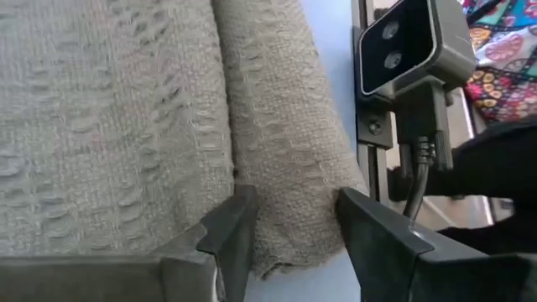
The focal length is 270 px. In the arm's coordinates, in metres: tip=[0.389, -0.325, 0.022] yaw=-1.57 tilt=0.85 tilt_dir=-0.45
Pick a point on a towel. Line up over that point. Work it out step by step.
Towel: at (293, 226)
Where the gripper would land: (295, 201)
Error right in the image ≈ -0.002 m
Error up in the image ≈ -0.011 m
Image right, in the arm's axes = (cos(yaw), sin(yaw)) = (cos(-1.57), sin(-1.57)) = (0.001, -1.000)
Image up, in the arm's axes = (-sin(yaw), cos(yaw)) = (1.000, 0.001)
Move = error right × image right + error up × image up = -0.002 × (0.001, -1.000) + (-0.011) × (1.000, 0.001) = (-0.011, 0.002) m
Goal = tip + move = (0.389, -0.325) + (-0.011, 0.002) = (0.378, -0.323) m
Length of the move = √((-0.011)² + 0.002²) = 0.011 m
Already lined up (within 0.02 m)? 0.011 < 0.02, so yes
